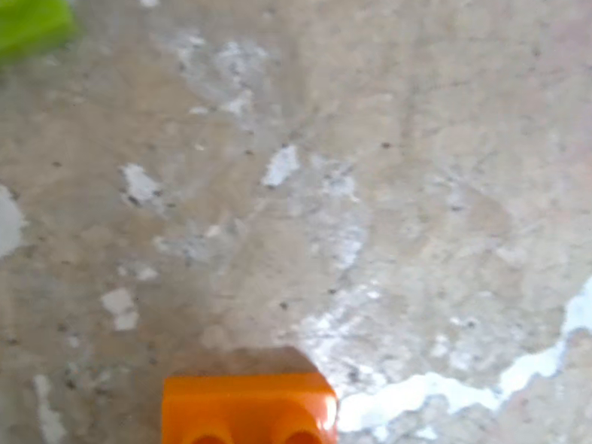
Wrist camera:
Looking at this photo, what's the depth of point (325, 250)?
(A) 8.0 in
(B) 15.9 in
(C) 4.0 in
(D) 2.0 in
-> (C) 4.0 in
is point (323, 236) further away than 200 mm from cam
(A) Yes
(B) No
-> (B) No
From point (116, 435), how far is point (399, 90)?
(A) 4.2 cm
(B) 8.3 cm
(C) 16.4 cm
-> (B) 8.3 cm
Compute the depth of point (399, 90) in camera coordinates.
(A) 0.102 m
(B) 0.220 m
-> (A) 0.102 m
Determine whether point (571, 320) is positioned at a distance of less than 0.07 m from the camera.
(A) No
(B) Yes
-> (A) No
